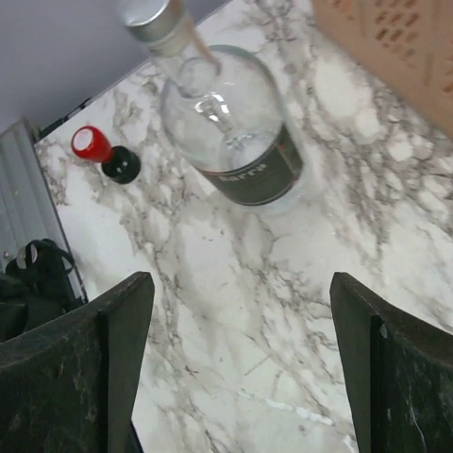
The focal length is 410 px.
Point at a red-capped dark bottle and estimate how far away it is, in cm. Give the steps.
Position in the image: (121, 165)
Opposite edges: (74, 134), (136, 175)
Size in the image = √((136 - 74)² + (175 - 134)²) = 74 px
Actual size ≈ 7.9 cm
Distance = focal length × actual size / size in the image = 410 × 7.9 / 74 = 43.8 cm
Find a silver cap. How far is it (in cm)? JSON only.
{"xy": [151, 27], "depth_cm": 21.1}
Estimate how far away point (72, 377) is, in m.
0.08
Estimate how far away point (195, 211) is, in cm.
43.8
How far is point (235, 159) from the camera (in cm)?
30.2
